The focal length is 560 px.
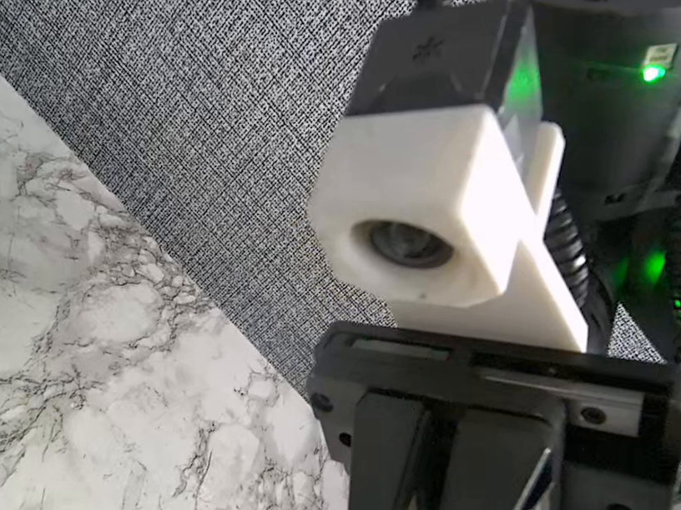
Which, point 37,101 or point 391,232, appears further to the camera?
point 37,101

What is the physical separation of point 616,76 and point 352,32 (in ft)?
1.550

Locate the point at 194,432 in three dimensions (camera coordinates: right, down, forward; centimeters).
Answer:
(-13.0, 14.9, 47.0)

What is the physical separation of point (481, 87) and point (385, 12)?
0.540 m

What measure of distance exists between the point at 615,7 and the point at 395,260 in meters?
0.104

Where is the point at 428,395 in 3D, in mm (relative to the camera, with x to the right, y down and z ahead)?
(23, 36, 149)

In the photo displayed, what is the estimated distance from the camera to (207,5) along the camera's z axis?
2.025 ft

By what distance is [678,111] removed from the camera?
182mm

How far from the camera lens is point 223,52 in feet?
2.061

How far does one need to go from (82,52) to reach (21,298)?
336mm

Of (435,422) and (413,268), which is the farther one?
(435,422)

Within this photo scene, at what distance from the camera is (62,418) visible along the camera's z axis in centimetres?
37.1

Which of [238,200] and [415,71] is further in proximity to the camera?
[238,200]

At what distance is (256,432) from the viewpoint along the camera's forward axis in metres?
0.544

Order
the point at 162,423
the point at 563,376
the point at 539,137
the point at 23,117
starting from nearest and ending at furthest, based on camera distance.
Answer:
the point at 539,137
the point at 563,376
the point at 162,423
the point at 23,117

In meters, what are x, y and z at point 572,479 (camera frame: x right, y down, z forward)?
(0.061, 0.057, 0.151)

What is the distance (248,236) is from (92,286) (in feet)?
0.762

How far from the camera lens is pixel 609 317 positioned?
20.7cm

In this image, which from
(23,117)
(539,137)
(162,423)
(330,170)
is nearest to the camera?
(330,170)

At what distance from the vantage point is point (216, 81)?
63.7 centimetres

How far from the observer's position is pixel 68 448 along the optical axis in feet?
1.174

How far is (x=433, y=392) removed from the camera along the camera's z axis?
149 millimetres

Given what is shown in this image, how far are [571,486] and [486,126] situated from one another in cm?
10.0
